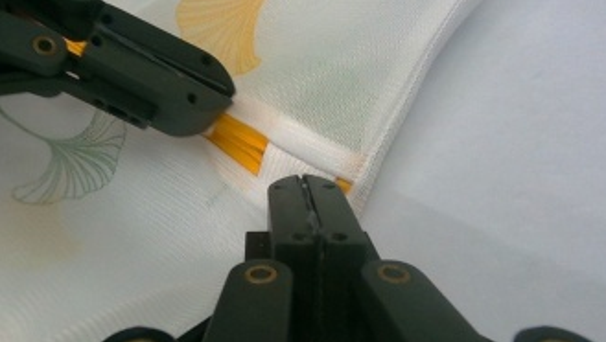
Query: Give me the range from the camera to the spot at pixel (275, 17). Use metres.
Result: roughly 0.143 metres
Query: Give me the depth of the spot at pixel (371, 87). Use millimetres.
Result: roughly 111 millimetres
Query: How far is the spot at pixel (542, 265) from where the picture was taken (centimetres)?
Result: roughly 9.8 centimetres
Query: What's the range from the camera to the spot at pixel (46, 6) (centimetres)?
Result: roughly 9.8 centimetres
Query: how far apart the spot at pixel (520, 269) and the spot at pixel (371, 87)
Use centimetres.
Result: roughly 5.9 centimetres
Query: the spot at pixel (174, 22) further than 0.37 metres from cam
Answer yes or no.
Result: no
